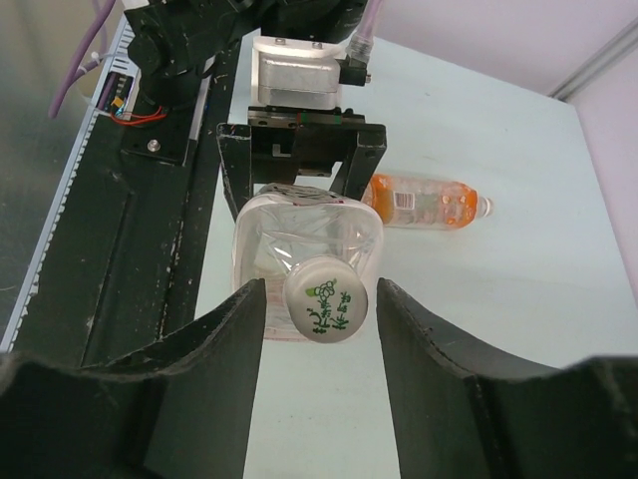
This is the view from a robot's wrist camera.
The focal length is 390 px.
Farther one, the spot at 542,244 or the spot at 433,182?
spot at 542,244
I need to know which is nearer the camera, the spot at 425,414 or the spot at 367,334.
spot at 425,414
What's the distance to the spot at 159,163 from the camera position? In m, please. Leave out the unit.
0.466
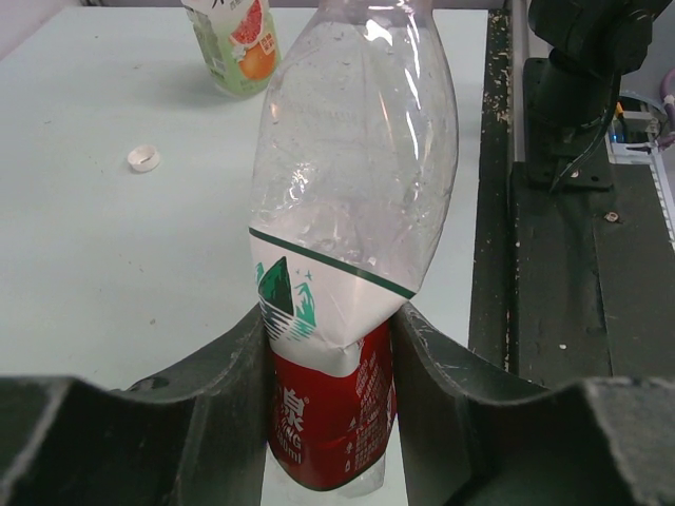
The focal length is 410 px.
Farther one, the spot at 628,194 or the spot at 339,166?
spot at 628,194
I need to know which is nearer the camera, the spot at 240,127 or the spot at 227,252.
spot at 227,252
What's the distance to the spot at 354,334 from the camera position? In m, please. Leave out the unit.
0.099
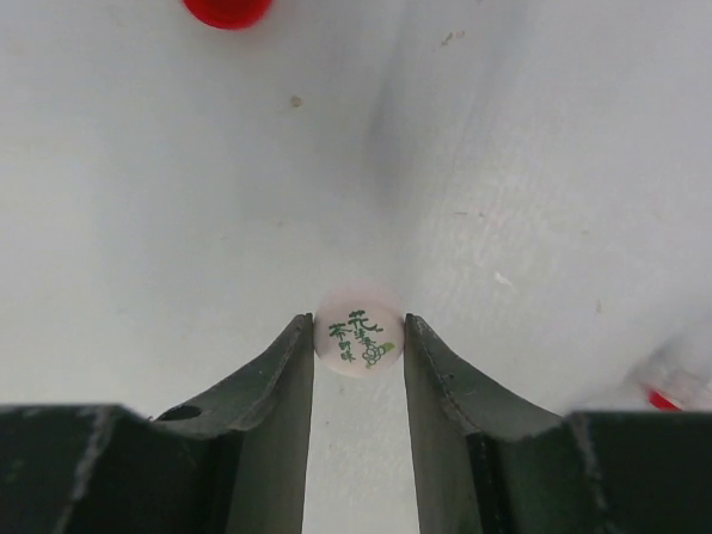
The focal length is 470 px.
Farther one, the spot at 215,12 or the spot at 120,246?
spot at 120,246
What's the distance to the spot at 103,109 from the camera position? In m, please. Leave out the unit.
0.178
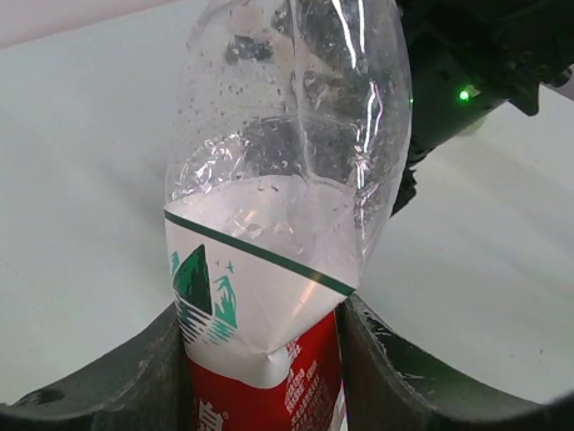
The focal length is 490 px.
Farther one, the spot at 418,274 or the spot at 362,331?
spot at 418,274
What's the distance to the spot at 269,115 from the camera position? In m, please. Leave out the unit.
0.110
